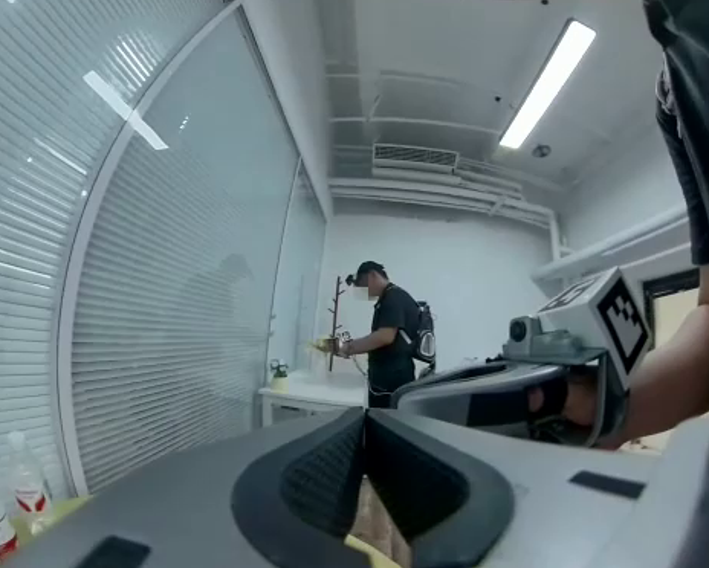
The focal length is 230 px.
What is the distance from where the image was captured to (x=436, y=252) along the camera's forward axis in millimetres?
2820

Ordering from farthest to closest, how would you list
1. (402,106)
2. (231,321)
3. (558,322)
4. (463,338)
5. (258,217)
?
(463,338), (402,106), (258,217), (231,321), (558,322)

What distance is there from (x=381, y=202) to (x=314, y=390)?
2489 mm

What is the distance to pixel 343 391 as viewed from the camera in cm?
147.5

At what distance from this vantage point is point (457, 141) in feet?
7.939

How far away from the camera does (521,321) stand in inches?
6.31

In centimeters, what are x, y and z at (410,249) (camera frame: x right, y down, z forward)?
(70.2, -43.9, 284.7)

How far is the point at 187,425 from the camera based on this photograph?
676 mm

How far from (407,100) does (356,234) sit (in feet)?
5.438

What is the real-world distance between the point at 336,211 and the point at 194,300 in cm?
248.5

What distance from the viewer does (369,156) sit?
2.675 meters

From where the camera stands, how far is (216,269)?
2.873 ft

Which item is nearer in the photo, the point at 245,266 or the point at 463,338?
the point at 245,266

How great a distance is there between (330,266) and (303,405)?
71.62 inches

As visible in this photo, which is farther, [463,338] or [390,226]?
[390,226]

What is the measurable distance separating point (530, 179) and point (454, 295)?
187.4 cm

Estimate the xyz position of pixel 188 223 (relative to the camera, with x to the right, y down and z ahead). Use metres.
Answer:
(-0.575, -0.215, 0.700)

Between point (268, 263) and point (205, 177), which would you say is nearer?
point (205, 177)

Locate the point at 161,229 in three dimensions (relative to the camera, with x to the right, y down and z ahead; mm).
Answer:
(-590, -172, 585)

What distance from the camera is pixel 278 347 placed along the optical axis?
5.097 feet

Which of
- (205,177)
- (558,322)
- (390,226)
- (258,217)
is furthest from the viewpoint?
(390,226)

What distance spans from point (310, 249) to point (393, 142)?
1.775 m

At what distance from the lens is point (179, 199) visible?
2.106 feet
